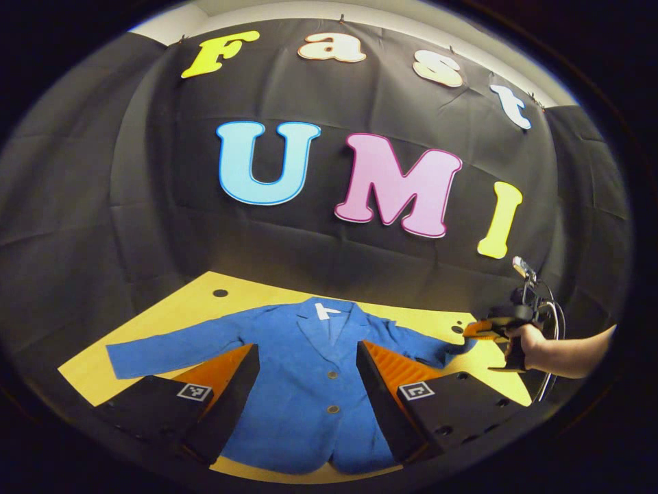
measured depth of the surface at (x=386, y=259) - 65.7 centimetres
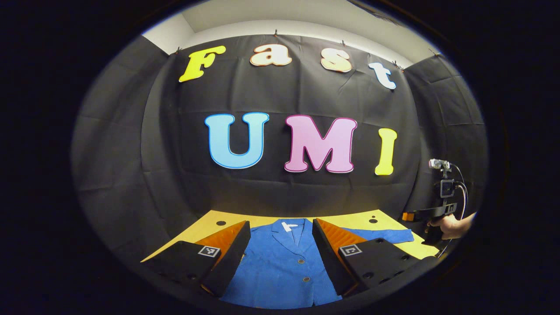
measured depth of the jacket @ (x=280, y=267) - 31.1 centimetres
